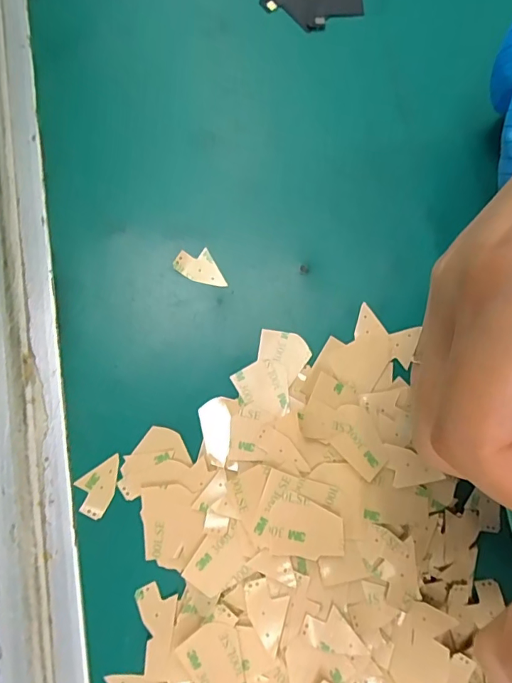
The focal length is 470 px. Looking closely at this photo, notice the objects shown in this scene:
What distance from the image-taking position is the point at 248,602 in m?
0.184

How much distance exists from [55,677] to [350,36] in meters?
0.333

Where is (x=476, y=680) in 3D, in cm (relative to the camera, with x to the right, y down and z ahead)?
(8.8, 13.5, 18.6)

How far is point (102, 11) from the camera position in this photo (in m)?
0.246

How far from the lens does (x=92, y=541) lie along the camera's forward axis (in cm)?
19.8

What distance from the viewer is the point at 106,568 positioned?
0.197m

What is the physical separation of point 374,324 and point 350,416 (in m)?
0.046

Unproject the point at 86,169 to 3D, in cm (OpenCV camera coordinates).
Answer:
(-8.6, -8.7, 23.6)

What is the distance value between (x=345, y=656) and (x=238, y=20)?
0.300 m

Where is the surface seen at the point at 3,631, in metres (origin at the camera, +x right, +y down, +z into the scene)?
(-0.103, 0.119, 0.191)

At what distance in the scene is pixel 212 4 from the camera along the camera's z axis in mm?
247

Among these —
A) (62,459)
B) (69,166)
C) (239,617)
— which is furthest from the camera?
(69,166)

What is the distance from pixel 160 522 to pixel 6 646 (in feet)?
0.254

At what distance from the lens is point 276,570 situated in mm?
186

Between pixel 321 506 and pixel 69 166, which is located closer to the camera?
pixel 321 506

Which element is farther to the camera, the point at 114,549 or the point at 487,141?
the point at 487,141

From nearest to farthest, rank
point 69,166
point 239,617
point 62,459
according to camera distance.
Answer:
point 239,617 → point 62,459 → point 69,166

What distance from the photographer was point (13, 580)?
0.195 meters

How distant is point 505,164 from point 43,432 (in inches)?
8.43

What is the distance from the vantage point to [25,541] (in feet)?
0.646

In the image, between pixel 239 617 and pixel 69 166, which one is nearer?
pixel 239 617

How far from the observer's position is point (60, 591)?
195mm

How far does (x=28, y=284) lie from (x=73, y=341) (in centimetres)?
3.4
